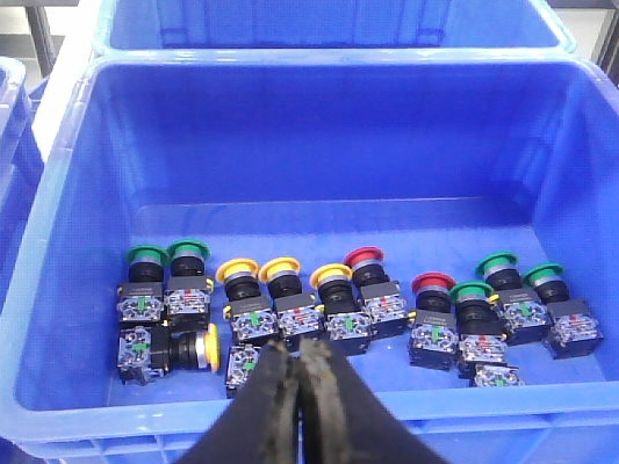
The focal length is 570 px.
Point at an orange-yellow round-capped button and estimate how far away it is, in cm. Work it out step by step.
Pixel: (240, 265)
Edge pixels: (217, 273), (257, 264)
Apparent size = sqrt((257 - 217)^2 + (273 - 264)^2) = 41 px
Real size ≈ 3.6 cm
Depth = focal length * real size / apparent size = 570 * 3.6 / 41 = 50.0 cm
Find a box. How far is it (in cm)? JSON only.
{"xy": [131, 24], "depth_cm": 59.1}
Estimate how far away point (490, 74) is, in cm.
49.2
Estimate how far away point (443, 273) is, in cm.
53.2
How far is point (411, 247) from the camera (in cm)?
55.2
